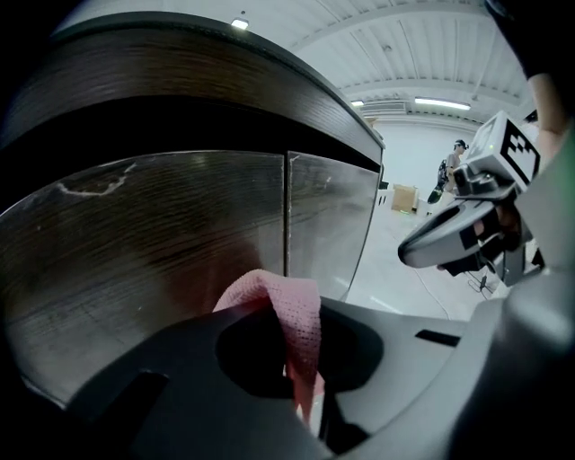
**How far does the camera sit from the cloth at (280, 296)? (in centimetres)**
7.4

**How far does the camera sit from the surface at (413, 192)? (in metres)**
2.598

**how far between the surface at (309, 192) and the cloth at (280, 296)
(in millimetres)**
111

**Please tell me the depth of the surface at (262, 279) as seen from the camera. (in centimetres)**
8.4

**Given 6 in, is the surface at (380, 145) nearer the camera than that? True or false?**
false

